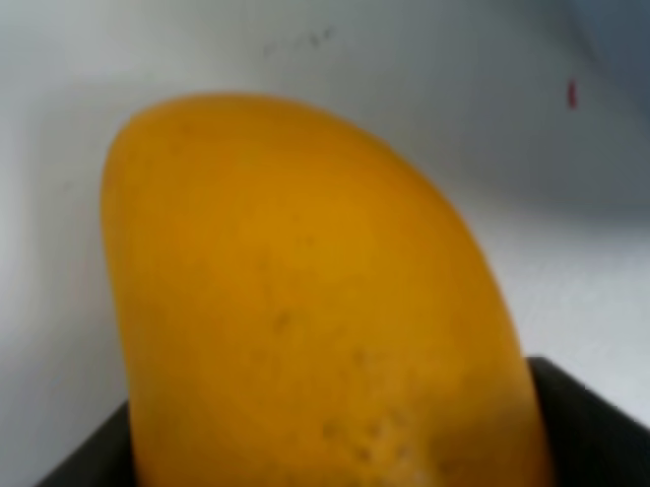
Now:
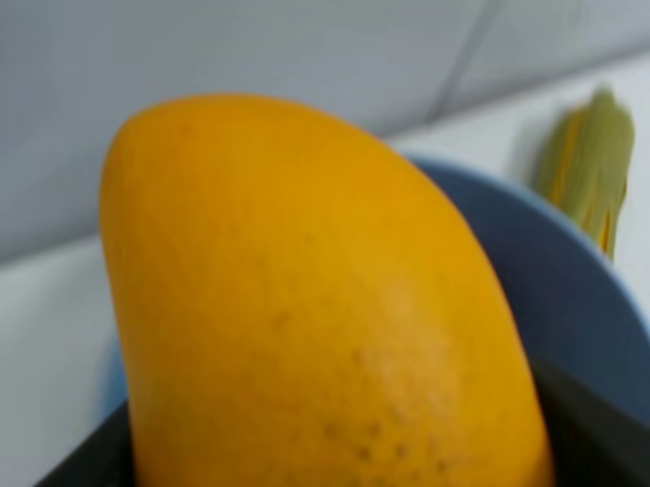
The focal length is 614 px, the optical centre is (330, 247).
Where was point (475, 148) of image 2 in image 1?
out of view
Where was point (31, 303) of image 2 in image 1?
out of view
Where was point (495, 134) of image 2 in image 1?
out of view
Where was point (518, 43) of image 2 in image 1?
out of view
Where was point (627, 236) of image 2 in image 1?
out of view
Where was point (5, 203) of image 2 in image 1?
out of view
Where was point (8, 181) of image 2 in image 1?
out of view
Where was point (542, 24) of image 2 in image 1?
out of view
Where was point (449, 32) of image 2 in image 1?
out of view
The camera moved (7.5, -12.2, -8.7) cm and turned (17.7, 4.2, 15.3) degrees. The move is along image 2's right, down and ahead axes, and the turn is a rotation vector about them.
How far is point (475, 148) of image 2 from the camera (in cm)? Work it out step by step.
Same point in image 1: out of view, so can't triangulate
Depth by eye ≈ 40.1 cm
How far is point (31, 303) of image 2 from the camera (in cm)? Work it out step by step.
Same point in image 1: out of view, so can't triangulate
Depth by eye ≈ 27.4 cm
